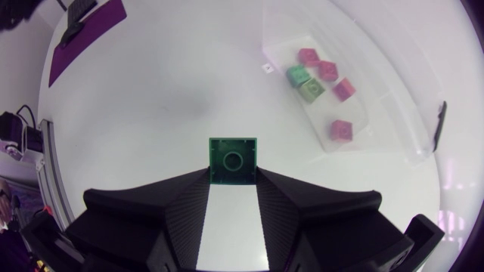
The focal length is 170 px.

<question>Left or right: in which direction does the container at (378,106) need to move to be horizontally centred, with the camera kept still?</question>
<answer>left</answer>
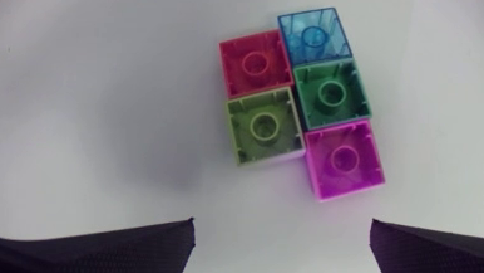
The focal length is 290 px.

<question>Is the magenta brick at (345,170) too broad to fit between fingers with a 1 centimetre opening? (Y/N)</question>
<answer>Y</answer>
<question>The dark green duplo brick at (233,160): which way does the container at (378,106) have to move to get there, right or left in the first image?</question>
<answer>left</answer>
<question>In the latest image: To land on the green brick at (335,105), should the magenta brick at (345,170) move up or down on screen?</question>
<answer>up</answer>
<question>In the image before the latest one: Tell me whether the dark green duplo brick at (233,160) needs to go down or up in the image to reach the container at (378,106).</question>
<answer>up</answer>
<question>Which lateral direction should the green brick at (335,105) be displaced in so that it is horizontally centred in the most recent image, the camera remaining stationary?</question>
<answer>left</answer>
